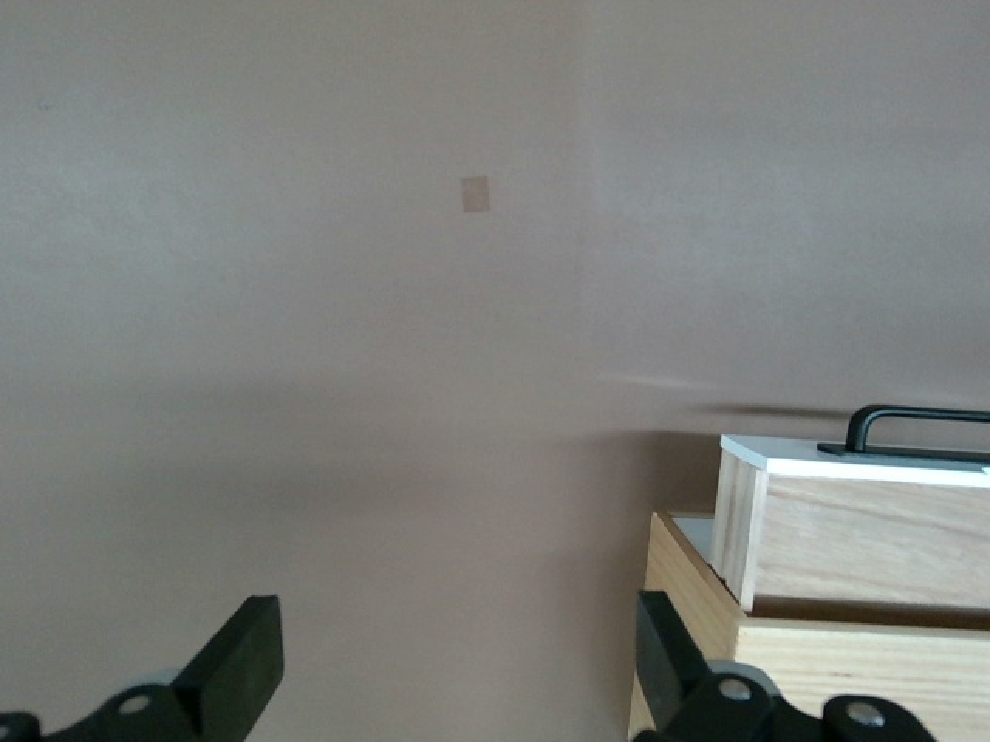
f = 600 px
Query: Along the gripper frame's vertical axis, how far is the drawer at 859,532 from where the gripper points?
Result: 65 mm down
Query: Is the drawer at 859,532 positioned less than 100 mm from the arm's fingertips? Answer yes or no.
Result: no
